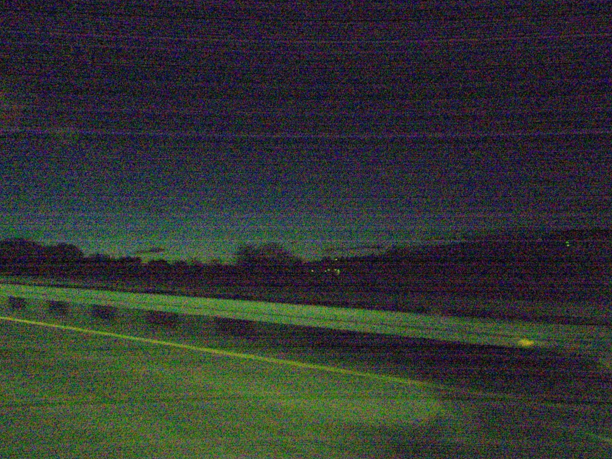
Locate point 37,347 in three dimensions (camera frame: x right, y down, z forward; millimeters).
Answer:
(-4176, 1783, 7088)

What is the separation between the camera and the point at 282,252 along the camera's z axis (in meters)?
46.3

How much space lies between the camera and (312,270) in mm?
49001

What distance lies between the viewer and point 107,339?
7.60 metres

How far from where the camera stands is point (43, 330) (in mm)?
8606

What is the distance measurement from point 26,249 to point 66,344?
3001cm

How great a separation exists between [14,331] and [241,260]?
3703 centimetres

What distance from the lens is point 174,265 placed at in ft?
118

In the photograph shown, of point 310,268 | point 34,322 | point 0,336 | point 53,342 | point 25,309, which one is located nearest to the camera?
point 53,342

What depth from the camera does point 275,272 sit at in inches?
1686

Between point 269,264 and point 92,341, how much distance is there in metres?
37.2

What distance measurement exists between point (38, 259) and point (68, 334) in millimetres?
28163

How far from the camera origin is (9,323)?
948 cm

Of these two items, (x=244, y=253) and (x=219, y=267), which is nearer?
(x=219, y=267)

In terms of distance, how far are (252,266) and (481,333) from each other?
32089 millimetres

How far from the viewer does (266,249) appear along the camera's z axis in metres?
45.8

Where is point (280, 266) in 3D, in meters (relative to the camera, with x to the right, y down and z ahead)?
(-2.44, 3.44, 42.26)

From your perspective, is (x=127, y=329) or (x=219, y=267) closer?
(x=127, y=329)

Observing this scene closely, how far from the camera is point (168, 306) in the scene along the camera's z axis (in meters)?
8.36

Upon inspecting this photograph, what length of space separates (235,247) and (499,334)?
34876 mm

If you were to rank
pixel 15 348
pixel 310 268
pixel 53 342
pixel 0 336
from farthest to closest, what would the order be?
1. pixel 310 268
2. pixel 0 336
3. pixel 53 342
4. pixel 15 348

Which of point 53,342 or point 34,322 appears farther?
point 34,322

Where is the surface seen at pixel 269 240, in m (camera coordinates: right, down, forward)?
(-3.75, 1.16, 45.04)
